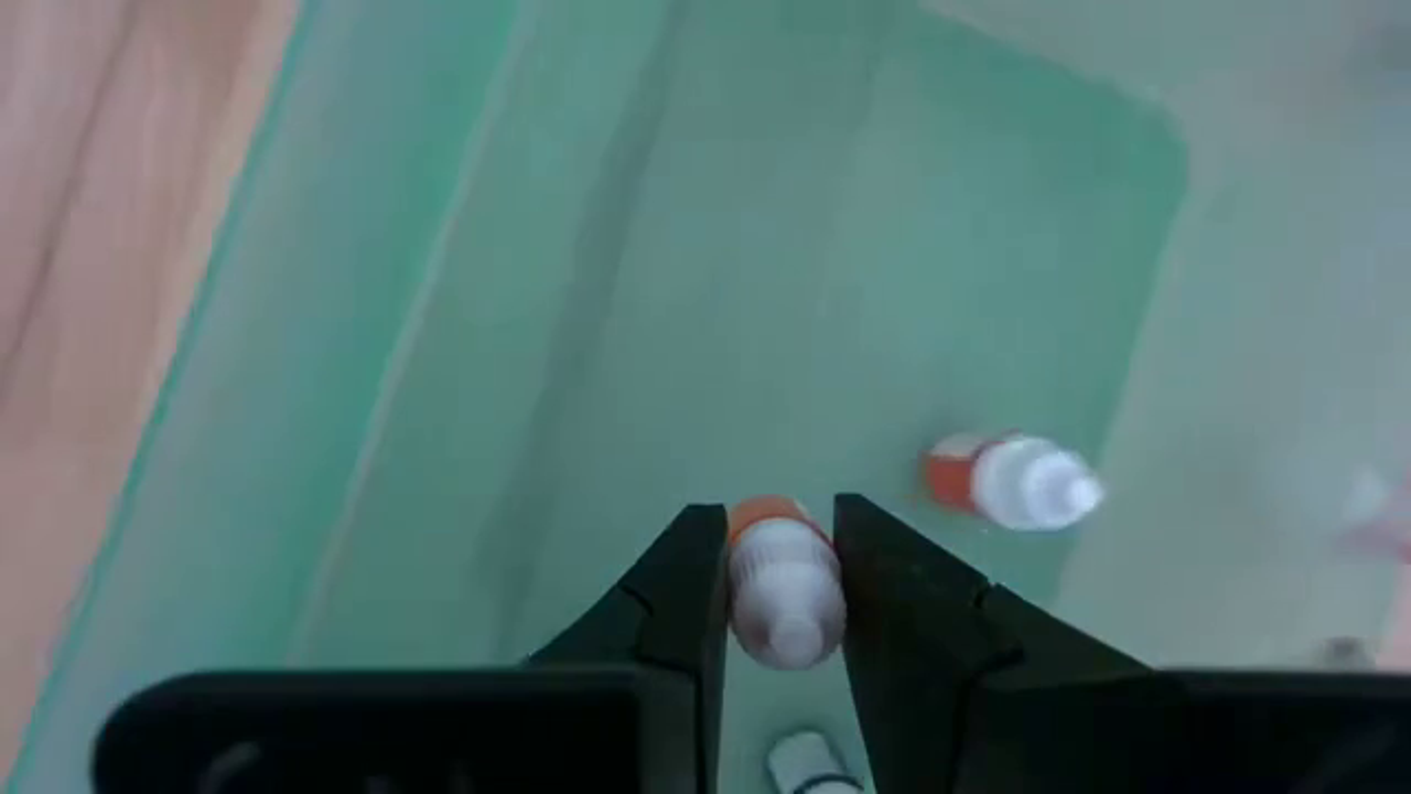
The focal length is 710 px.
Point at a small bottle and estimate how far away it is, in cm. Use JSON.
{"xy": [1002, 477], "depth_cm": 14.0}
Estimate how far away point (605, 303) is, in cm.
16.4
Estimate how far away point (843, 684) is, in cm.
16.8
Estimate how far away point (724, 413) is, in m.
0.17
